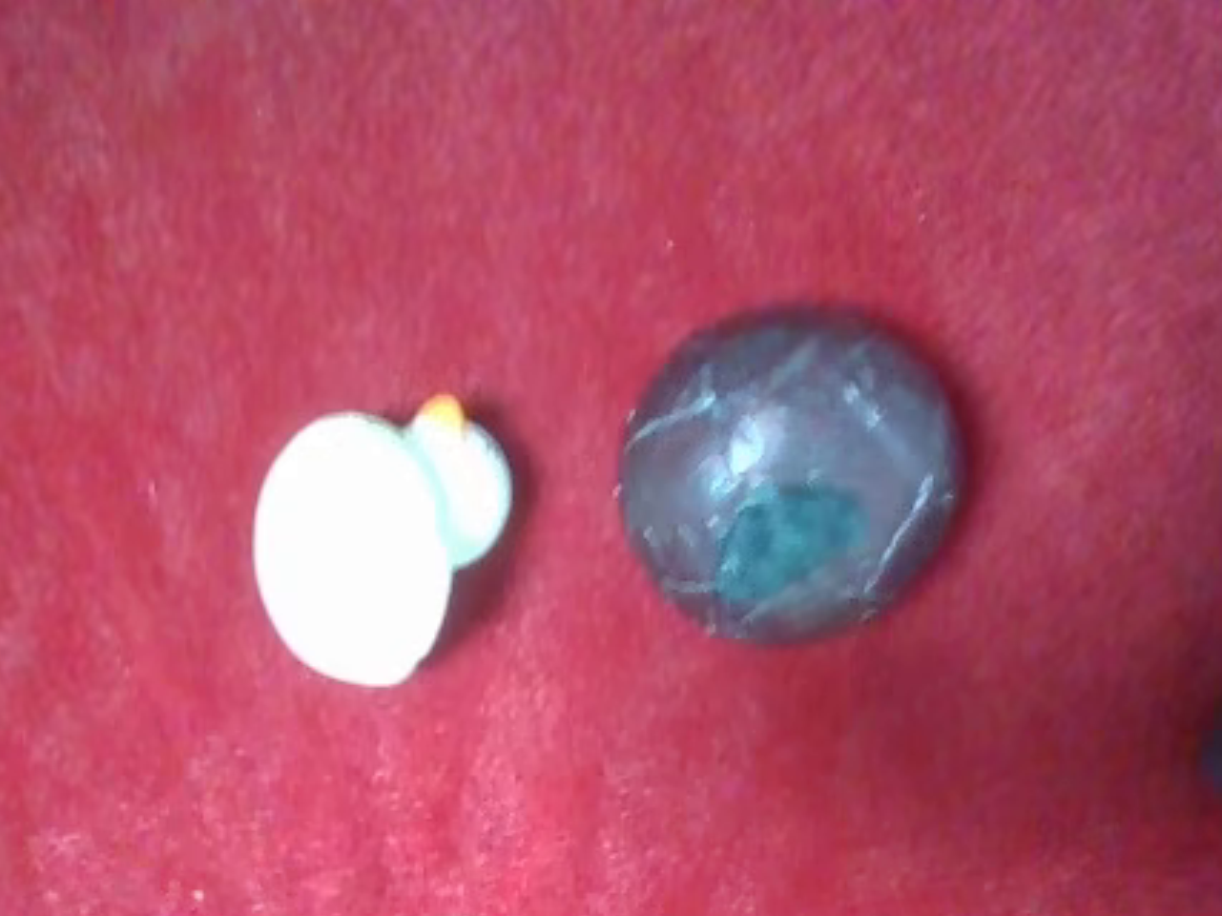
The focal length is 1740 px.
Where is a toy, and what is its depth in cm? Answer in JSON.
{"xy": [788, 456], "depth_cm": 28.4}
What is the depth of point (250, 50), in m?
0.326
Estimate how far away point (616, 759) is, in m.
0.348
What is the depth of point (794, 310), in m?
0.296
